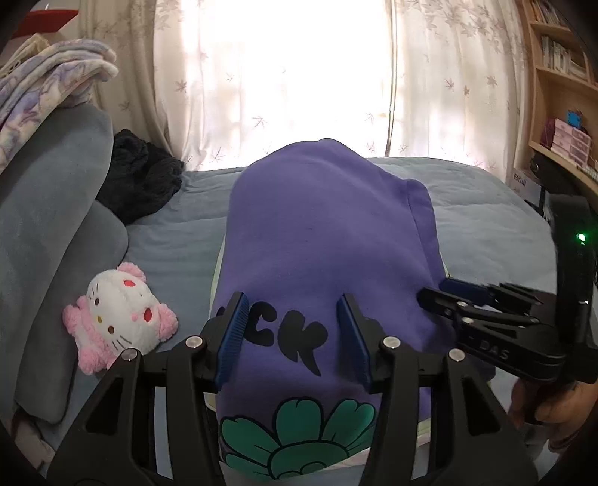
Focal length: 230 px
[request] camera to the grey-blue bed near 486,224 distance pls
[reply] Its depth is about 57.9 centimeters.
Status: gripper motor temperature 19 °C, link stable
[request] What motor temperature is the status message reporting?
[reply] 19 °C
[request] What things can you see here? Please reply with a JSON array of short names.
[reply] ["purple garment", "plush toy", "bed", "cushions", "folded blanket", "dark bundled cloth", "curtains", "bookshelf", "black gripper", "hand"]
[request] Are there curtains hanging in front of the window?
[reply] Yes, there are.
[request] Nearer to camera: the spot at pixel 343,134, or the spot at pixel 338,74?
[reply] The spot at pixel 338,74, I think.
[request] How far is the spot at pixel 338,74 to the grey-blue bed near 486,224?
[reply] Around 90.7 centimeters.
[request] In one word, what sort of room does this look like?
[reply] Bedroom
